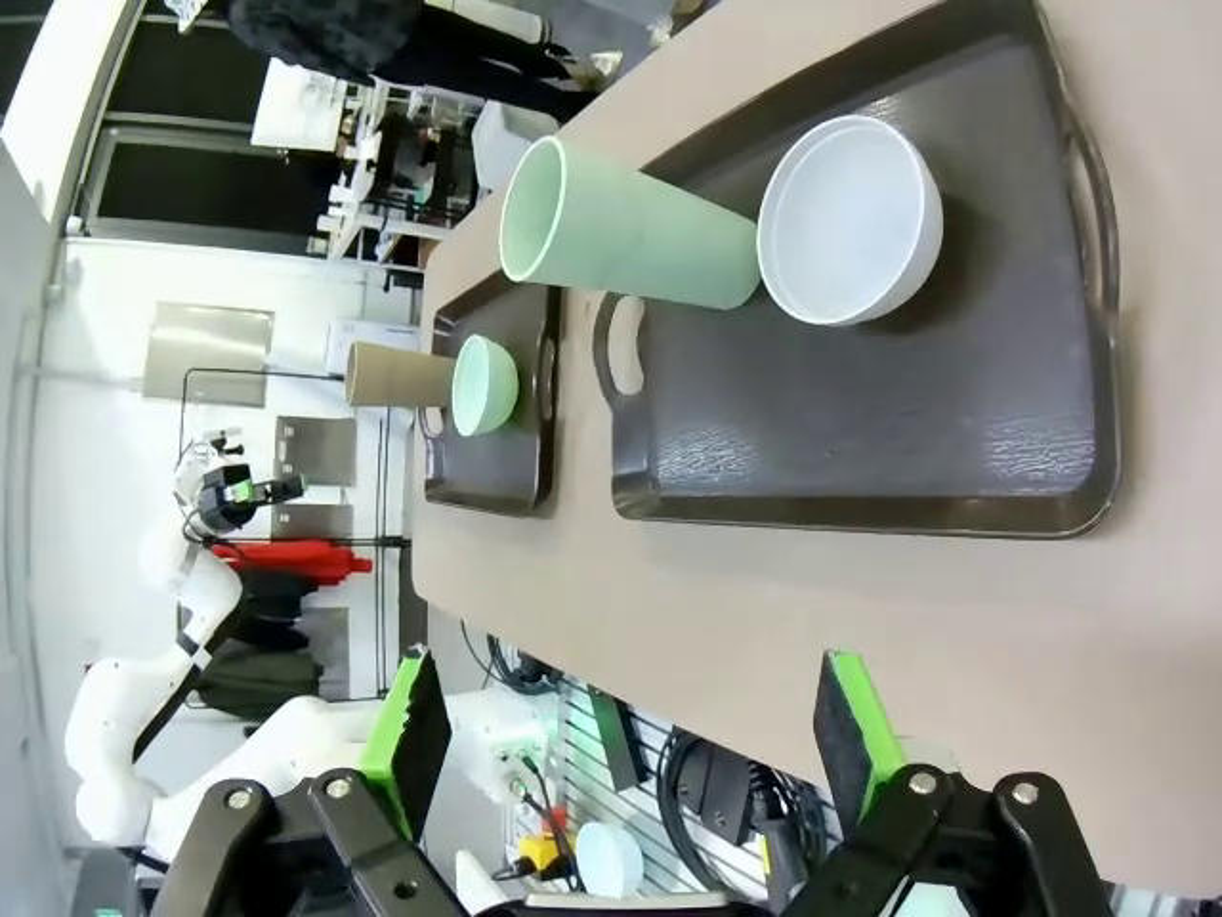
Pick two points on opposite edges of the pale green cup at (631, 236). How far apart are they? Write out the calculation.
Actual size ≈ 7.2 cm
Endpoints: (624, 292), (640, 174)
Apparent size = √((640 - 624)² + (292 - 174)²) = 119 px
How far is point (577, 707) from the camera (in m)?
0.935
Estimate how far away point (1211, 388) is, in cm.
21.3
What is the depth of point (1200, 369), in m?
0.218
